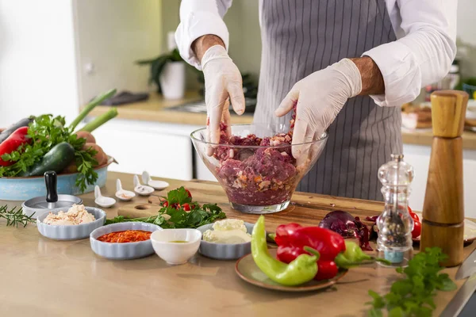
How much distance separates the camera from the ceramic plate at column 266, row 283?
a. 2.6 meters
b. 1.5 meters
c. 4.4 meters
b
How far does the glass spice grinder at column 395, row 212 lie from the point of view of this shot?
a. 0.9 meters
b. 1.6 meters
b
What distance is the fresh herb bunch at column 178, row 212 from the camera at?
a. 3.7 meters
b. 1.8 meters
b
